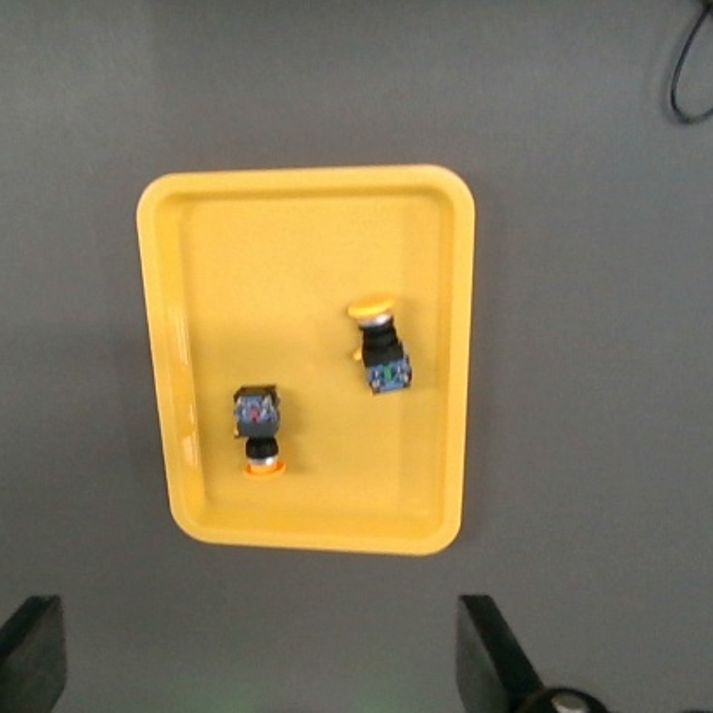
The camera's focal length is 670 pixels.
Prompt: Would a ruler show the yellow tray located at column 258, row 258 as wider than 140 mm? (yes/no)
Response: yes

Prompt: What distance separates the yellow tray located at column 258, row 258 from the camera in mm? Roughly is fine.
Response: 562 mm

